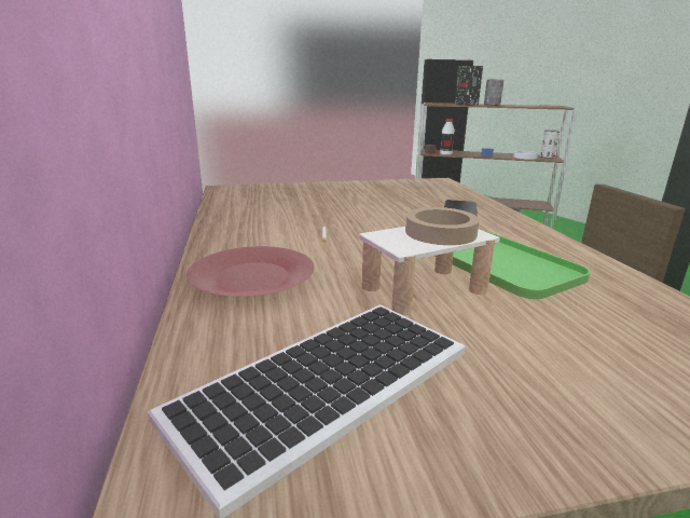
how far past the keyboard seen at (297,403) is the plate seen at (250,271), depth-wise
1) 73.5 centimetres 2) 46.6 centimetres 3) 29.5 centimetres 4) 116.1 centimetres
3) 29.5 centimetres
Checking: how far is the tray seen at (526,270) from my camera right now?
1) 71.7 centimetres 2) 33.5 centimetres
1) 71.7 centimetres
Calculate the distance from the plate seen at (250,271) to the tray seen at (526,270).
1) 44.3 centimetres 2) 73.0 centimetres 3) 120.4 centimetres
1) 44.3 centimetres
which of the point at (82,411) and the point at (285,258) does the camera see from farther away
1) the point at (82,411) 2) the point at (285,258)
2) the point at (285,258)
